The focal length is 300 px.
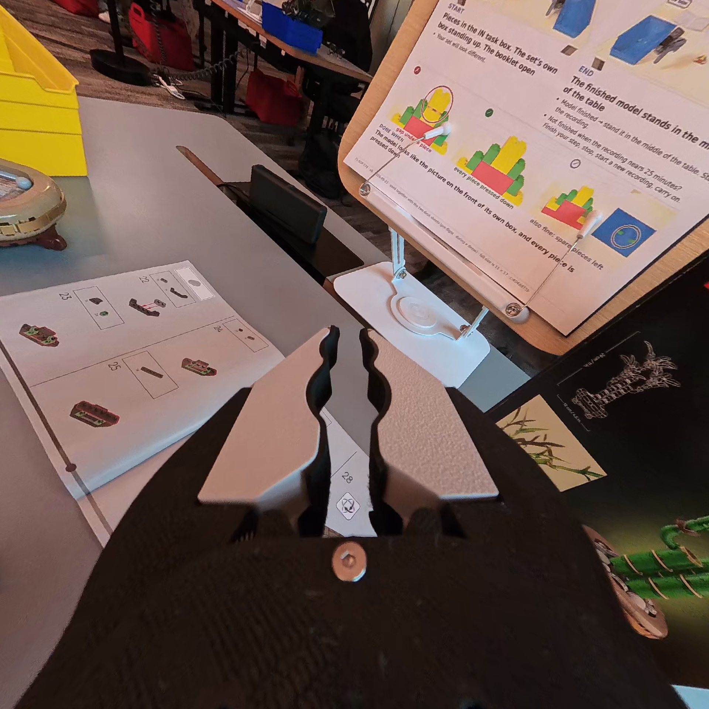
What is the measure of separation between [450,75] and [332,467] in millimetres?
368

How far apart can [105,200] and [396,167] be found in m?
0.354

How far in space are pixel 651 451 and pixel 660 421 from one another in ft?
0.065

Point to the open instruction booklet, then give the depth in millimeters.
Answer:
(126, 364), 247 millimeters

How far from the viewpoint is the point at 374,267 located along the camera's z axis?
48.4cm

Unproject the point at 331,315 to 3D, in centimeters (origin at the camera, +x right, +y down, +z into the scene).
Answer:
(-2.9, -5.0, 38.1)

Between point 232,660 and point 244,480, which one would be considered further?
point 244,480

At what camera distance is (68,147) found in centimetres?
34.5

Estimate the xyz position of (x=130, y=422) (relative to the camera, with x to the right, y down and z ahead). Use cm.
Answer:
(-16.3, 5.0, 21.6)

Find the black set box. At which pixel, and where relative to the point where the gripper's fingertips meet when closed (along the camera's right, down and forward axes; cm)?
(633, 441), offset (17.4, 6.7, 3.1)

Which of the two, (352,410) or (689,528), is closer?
(689,528)

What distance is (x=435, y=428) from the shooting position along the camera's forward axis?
80mm

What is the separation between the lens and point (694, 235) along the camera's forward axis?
0.211 meters

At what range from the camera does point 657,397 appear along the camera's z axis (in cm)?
17.3

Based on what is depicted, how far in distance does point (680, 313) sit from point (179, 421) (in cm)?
32.9

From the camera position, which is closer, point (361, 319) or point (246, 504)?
point (246, 504)

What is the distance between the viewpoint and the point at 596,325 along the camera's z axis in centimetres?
24.4

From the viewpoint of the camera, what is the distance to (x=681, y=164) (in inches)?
8.15

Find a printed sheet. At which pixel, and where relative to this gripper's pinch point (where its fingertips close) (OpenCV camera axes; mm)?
(537, 153), offset (154, -153, 94)

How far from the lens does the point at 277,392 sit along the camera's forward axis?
9.3 centimetres
